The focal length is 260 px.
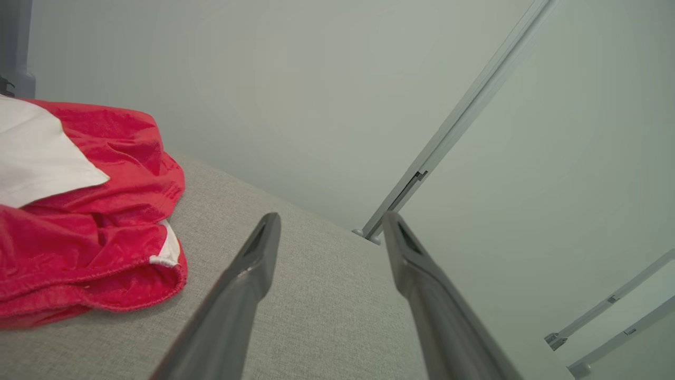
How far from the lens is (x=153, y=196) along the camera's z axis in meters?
0.26

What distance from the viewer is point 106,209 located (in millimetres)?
209

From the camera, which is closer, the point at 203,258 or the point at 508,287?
the point at 203,258

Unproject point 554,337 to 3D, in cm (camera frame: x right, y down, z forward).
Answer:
(99.0, 62.7, 113.6)

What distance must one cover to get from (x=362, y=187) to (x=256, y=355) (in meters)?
0.59

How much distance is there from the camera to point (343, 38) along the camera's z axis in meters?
0.58

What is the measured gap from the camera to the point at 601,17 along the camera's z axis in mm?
577

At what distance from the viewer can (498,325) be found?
52.4 centimetres

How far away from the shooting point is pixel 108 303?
179 millimetres

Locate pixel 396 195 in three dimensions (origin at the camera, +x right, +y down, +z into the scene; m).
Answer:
(0.177, -0.017, 0.778)

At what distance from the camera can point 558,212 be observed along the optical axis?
2.730ft

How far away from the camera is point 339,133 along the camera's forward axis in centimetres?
68.1

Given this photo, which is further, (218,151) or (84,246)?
(218,151)

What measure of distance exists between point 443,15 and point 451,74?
130 millimetres

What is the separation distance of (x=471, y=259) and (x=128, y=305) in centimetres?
97.0

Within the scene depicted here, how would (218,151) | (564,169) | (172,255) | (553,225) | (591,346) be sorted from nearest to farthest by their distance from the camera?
(172,255), (218,151), (564,169), (553,225), (591,346)

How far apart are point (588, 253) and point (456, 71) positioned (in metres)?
0.86

